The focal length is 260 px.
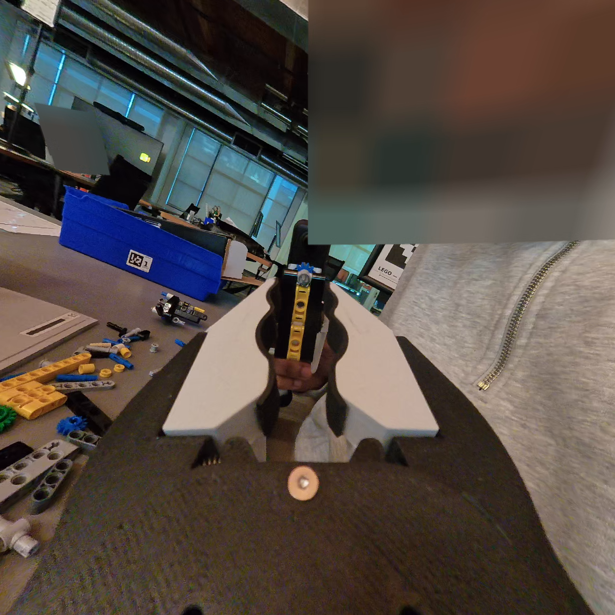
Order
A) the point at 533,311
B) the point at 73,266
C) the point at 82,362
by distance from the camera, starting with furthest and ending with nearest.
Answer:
1. the point at 73,266
2. the point at 82,362
3. the point at 533,311

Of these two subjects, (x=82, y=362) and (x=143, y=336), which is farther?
(x=143, y=336)

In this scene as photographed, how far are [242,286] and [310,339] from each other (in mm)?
2066

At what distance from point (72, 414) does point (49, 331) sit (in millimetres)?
109

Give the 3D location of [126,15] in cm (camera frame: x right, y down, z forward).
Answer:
(-251.1, -405.4, 358.3)

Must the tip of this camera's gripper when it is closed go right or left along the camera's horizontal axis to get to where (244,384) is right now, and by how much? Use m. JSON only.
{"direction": "left", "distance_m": 0.018}

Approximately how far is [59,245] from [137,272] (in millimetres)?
130

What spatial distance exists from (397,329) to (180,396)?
230 mm

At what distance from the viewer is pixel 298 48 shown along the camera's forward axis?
3.046 m

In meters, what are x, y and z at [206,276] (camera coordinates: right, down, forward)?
(-0.202, -0.061, 0.513)

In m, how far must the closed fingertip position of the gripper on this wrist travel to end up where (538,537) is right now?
0.127

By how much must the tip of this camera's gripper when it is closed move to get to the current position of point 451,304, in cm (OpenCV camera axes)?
(12.7, 1.2, 7.4)

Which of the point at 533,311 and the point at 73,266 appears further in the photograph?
the point at 73,266

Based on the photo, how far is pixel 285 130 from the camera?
185.46 inches

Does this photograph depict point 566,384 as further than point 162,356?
No

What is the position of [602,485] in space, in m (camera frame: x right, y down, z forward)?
(0.126, 0.076, 0.110)

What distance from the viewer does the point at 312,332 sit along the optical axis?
0.506 feet

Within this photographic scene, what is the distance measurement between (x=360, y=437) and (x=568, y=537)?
126 millimetres

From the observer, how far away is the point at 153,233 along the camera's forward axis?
1.558 feet

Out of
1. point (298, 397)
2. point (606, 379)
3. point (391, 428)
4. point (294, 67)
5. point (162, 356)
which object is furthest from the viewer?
point (294, 67)

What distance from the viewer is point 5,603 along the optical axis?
0.093 meters

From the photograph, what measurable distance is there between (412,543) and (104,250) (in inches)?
23.68

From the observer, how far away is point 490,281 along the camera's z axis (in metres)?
0.206

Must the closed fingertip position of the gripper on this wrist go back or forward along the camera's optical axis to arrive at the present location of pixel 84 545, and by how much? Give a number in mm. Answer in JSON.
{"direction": "back", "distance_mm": 107}

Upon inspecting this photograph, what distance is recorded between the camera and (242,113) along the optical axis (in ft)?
15.258

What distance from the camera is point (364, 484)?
50 mm

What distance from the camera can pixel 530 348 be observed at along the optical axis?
0.162 m
